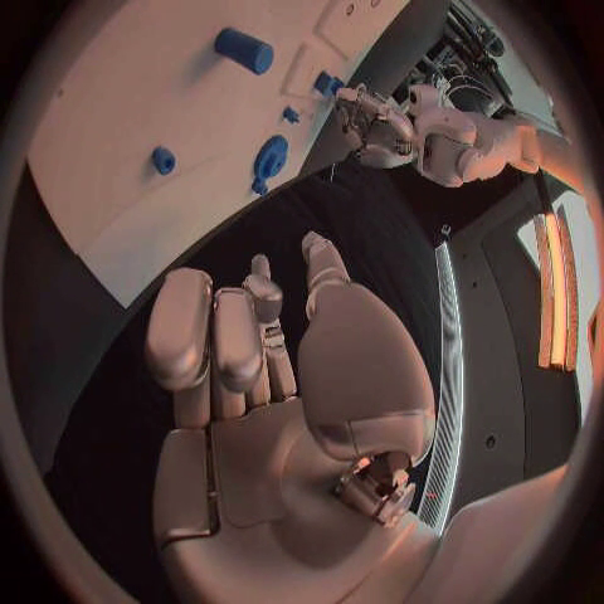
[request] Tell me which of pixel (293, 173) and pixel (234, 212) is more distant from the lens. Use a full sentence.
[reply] Given pixel (293, 173) and pixel (234, 212), the farther one from the lens is pixel (293, 173).
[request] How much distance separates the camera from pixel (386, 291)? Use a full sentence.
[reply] Measured from the camera, pixel (386, 291) is 39.7 in away.
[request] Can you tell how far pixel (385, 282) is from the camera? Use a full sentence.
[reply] Pixel (385, 282) is at a depth of 40.6 in.
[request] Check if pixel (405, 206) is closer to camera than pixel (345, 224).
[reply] no
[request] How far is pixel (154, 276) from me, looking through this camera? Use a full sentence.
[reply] The range from the camera to pixel (154, 276) is 6.5 in.
